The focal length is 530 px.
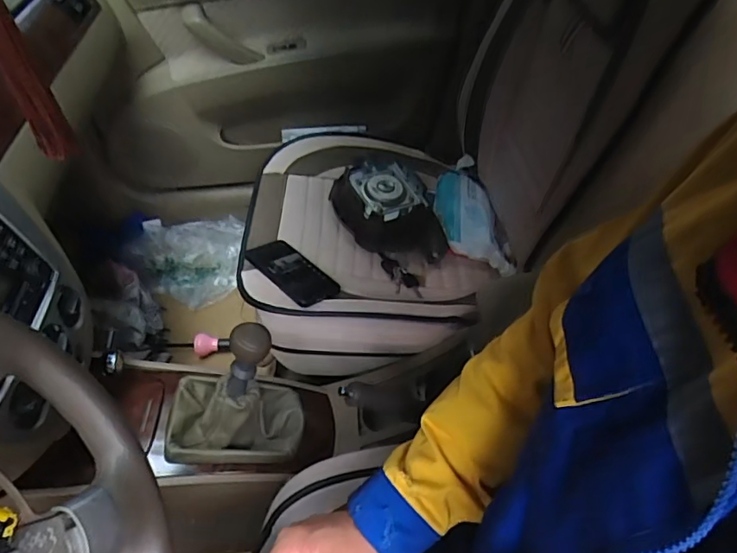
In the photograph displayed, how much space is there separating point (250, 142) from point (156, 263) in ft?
1.245

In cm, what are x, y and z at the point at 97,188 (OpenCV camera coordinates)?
(-63.2, -20.4, 123.4)

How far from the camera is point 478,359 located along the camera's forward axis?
0.471 meters

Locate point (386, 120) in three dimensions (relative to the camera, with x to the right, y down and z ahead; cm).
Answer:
(4.2, -36.0, 122.3)

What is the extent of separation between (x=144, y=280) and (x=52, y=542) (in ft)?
3.364

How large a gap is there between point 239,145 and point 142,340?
18.48 inches

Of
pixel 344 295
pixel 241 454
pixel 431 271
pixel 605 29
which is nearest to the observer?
pixel 605 29

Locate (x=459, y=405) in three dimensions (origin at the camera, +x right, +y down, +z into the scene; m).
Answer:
(0.079, 0.112, 0.460)

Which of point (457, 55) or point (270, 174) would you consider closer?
point (270, 174)

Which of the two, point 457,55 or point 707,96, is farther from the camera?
point 457,55

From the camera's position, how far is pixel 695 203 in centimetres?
25.8

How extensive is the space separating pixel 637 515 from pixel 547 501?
69 millimetres

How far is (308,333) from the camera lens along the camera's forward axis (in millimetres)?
776

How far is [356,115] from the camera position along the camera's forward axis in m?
1.162

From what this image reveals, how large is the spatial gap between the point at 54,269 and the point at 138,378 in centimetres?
21.7

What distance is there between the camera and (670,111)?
0.569 metres

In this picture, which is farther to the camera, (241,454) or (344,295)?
(344,295)

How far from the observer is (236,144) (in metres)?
1.181

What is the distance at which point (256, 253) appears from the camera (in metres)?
0.857

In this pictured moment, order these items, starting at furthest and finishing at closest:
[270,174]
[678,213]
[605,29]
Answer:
[270,174] → [605,29] → [678,213]

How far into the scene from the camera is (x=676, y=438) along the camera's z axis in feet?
0.683

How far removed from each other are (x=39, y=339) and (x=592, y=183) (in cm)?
57.4

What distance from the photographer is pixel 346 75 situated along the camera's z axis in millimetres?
1033
